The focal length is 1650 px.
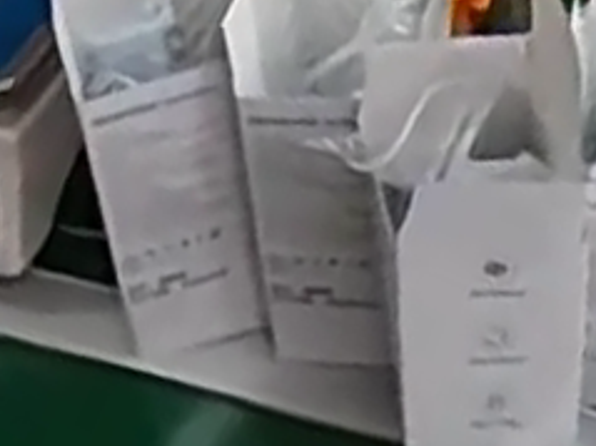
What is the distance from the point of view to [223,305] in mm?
769

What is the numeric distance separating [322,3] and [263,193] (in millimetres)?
84

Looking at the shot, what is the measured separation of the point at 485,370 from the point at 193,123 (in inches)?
6.31

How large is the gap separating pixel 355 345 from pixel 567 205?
19.5 centimetres

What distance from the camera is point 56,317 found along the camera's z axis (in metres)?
0.810

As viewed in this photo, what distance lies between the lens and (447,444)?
67.7cm

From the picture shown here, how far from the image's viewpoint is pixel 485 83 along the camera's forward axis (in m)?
0.610

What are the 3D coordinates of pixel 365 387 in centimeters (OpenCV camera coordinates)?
(3.1, 7.6, 77.0)

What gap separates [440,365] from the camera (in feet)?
2.113

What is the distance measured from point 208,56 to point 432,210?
134 mm

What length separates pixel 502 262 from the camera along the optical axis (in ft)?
1.970

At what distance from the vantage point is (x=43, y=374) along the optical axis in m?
0.825

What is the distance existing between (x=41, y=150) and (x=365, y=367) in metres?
0.182

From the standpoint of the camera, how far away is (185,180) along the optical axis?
0.712 metres

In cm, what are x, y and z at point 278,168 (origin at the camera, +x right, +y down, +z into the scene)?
(-0.8, -2.3, 68.6)

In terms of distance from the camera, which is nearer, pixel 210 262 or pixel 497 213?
pixel 497 213

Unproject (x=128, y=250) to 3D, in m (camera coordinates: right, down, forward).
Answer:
(-0.074, 0.012, 0.723)

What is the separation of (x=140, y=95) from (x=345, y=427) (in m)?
0.204

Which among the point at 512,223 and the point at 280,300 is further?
the point at 280,300

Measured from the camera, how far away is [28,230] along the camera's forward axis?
0.790 meters
